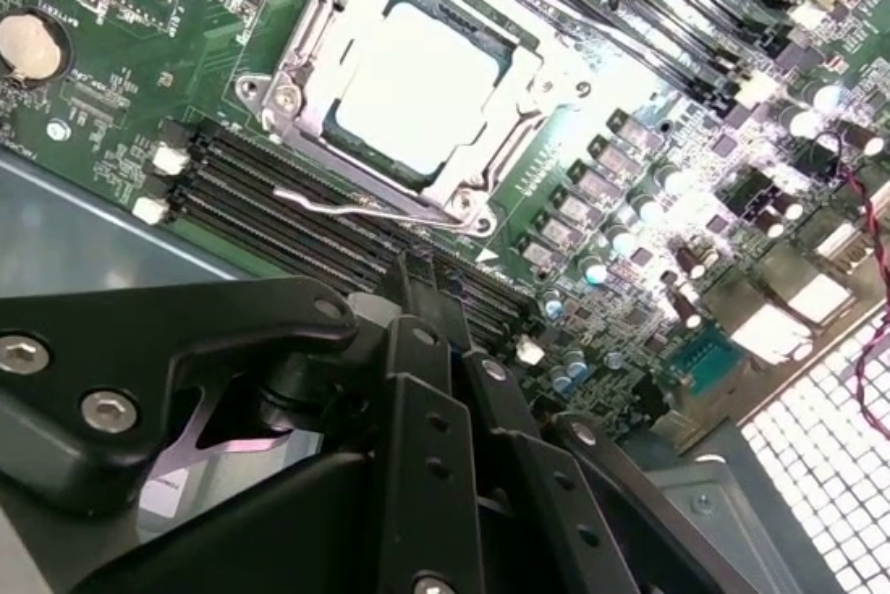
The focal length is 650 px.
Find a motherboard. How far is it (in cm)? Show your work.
Pixel: (610, 135)
Opposite edges: (93, 190), (879, 190)
Apparent span = 879 − 93 = 786 px
Actual span ≈ 27.0 cm
Distance = focal length × actual span / apparent span = 650 × 27.0 / 786 = 22.3 cm
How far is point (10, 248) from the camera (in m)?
0.196
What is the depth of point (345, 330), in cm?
11.1
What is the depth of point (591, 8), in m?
0.194
